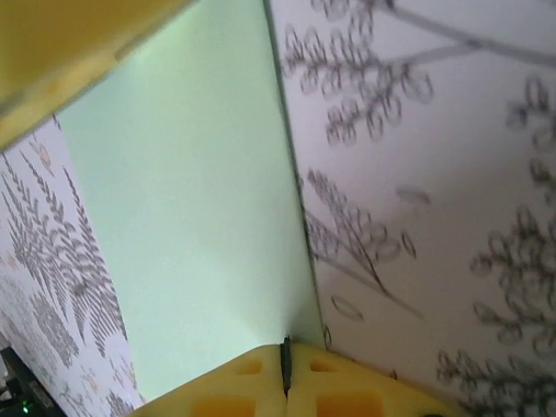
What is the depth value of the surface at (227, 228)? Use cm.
The surface at (227, 228) sits 9.3 centimetres from the camera.
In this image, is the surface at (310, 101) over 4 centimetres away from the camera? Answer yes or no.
yes
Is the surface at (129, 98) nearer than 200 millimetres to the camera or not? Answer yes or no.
yes
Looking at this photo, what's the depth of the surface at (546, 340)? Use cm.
The estimated depth of the surface at (546, 340) from the camera is 5.4 centimetres.
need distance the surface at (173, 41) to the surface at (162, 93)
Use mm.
The straight-line distance between the surface at (173, 41) and the surface at (162, 93) is 13 millimetres.
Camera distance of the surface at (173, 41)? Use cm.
The depth of the surface at (173, 41) is 8.2 centimetres.
